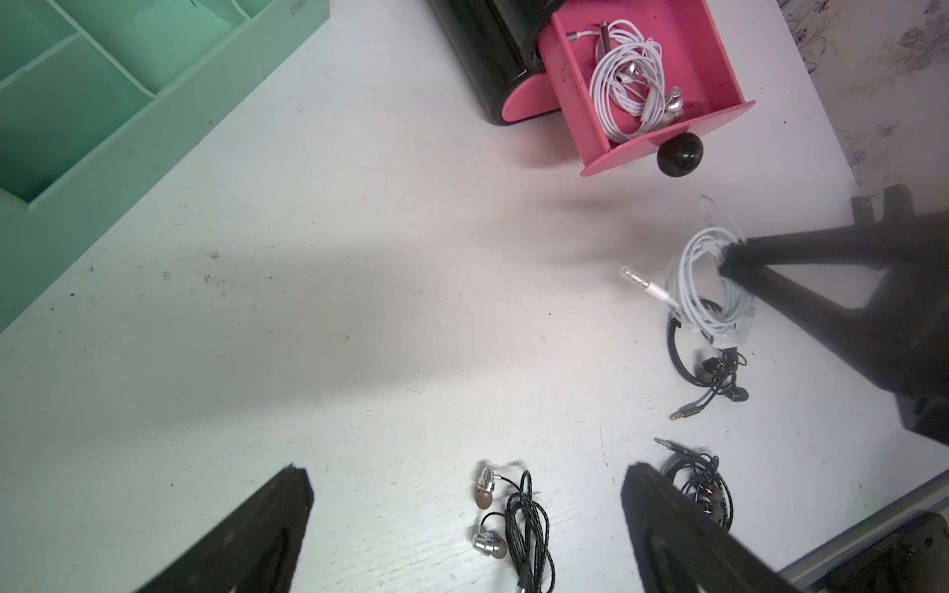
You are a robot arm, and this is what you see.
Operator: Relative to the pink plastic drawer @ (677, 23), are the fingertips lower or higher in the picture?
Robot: lower
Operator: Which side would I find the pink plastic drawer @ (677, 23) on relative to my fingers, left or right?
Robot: right
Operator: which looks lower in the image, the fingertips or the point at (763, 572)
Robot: the point at (763, 572)
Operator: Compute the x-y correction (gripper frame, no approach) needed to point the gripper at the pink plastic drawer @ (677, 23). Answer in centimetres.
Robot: 18.5 centimetres to the right, 15.5 centimetres up
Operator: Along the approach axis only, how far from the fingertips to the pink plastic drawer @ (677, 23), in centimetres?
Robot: 30.0 centimetres
